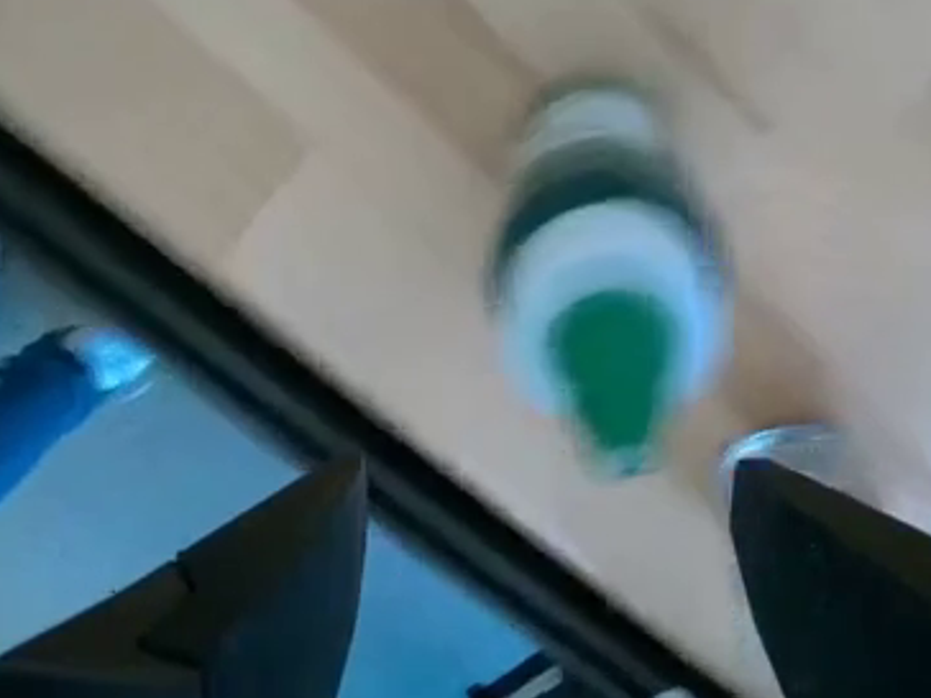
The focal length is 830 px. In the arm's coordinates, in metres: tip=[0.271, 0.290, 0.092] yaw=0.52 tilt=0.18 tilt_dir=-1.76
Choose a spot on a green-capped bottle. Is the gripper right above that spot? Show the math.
Green-capped bottle: pixel (599, 305)
Going straight down, the gripper lands at: (574, 225)
Gap right in the image ≈ 0.004 m
Gap up in the image ≈ 0.024 m, ignoring height (the point only appears below the landing spot because of the viewpoint)
Image right, in the arm's axes = (cos(yaw), sin(yaw)) = (cos(0.52), sin(0.52)) = (0.868, 0.497)
Image up, in the arm's axes = (-sin(yaw), cos(yaw)) = (-0.497, 0.868)
Move = gap right × image right + gap up × image up = 0.004 × (0.868, 0.497) + 0.024 × (-0.497, 0.868) = (-0.008, 0.023) m
New position = tip + move = (0.271, 0.290) + (-0.008, 0.023) = (0.263, 0.313) m
Length of the move = √((-0.008)² + 0.023²) = 0.024 m
Lined up (within 0.02 m)? 0.024 ≥ 0.02, so no
